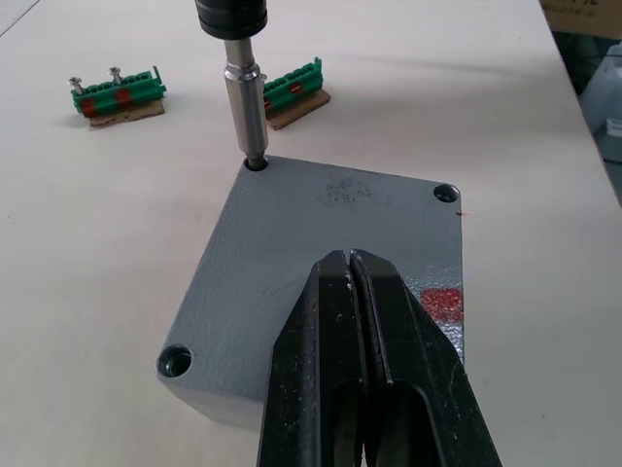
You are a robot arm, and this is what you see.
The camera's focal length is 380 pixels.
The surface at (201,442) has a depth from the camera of 5.1 in.
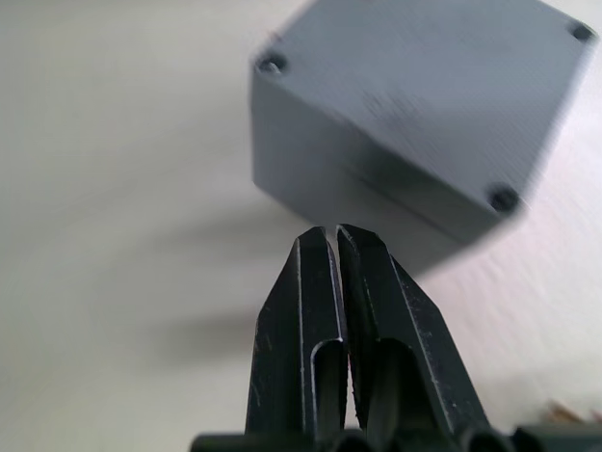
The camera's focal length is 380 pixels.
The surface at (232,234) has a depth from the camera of 4.9 in.
